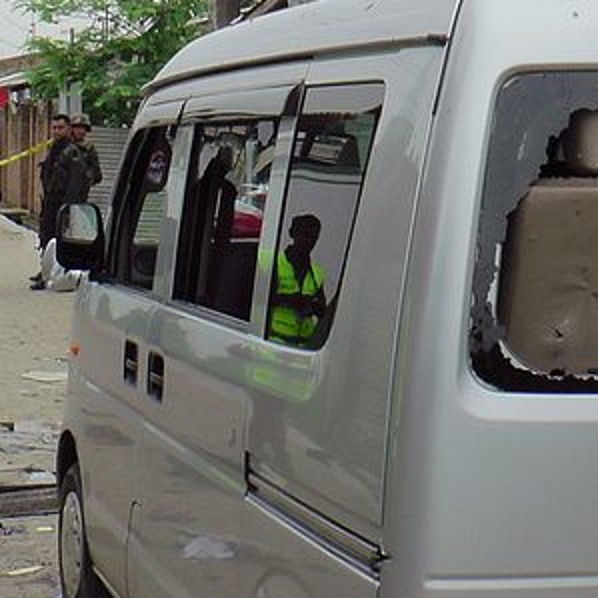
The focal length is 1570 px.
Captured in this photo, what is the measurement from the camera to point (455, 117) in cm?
272

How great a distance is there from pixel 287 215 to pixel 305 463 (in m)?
0.62

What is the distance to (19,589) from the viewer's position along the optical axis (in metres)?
6.38

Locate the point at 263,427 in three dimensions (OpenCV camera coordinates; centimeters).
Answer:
(-8, 28, 342)

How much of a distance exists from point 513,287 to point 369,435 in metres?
0.37

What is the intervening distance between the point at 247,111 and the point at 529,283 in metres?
1.45

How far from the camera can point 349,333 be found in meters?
2.99

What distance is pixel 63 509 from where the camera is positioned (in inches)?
236

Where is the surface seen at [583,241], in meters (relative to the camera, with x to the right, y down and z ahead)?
(0.50, -0.10, 2.75)

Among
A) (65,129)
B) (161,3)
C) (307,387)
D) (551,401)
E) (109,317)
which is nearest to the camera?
(551,401)

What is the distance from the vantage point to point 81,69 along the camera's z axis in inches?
1024

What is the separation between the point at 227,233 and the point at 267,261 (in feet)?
2.04

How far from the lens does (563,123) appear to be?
2774 mm

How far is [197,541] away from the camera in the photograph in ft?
13.2

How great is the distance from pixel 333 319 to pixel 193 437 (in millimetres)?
1029

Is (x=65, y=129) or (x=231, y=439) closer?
(x=231, y=439)

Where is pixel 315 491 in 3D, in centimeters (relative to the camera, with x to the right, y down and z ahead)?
(3, 37, 308)

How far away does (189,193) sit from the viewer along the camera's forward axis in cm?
447

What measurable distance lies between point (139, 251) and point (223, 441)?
1.47 metres

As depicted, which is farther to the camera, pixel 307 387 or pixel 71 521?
pixel 71 521

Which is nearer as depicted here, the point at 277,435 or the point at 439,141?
the point at 439,141

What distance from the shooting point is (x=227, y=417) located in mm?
3708

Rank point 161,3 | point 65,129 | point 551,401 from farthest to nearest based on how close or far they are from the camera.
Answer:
point 161,3
point 65,129
point 551,401
